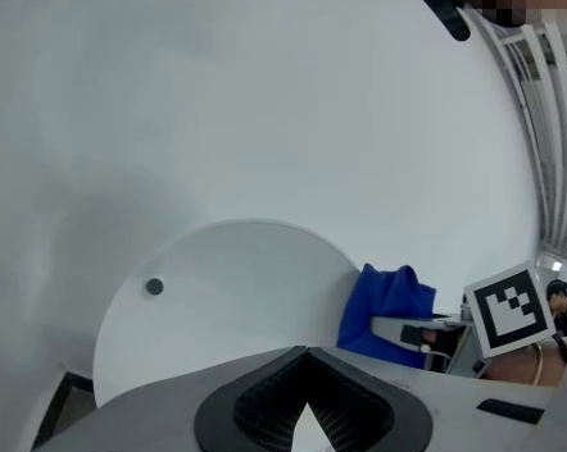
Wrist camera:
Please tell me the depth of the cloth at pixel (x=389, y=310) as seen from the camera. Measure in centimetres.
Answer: approx. 19.5 centimetres
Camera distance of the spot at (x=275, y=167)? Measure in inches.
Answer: approx. 18.7 inches
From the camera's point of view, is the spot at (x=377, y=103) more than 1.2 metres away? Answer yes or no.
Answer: no
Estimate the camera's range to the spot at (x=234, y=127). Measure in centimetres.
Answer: approx. 44.9 centimetres
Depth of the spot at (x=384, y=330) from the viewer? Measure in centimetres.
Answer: approx. 18.7 centimetres
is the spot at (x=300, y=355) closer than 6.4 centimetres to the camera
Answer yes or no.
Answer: no
